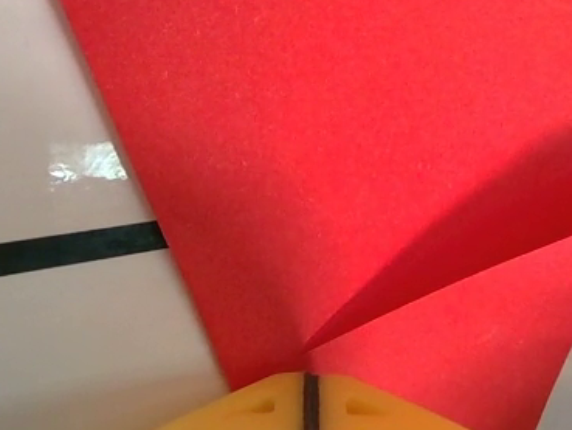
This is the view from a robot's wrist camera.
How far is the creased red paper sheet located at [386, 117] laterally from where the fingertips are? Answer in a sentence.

With respect to the gripper tips, the lateral displacement of the creased red paper sheet located at [386, 117] is 1.2 cm right.

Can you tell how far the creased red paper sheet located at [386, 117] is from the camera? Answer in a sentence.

The creased red paper sheet located at [386, 117] lies at roughly 10.1 cm from the camera.

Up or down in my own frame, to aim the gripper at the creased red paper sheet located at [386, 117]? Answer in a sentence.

In the end effector's frame, the vertical direction toward the creased red paper sheet located at [386, 117] is up.

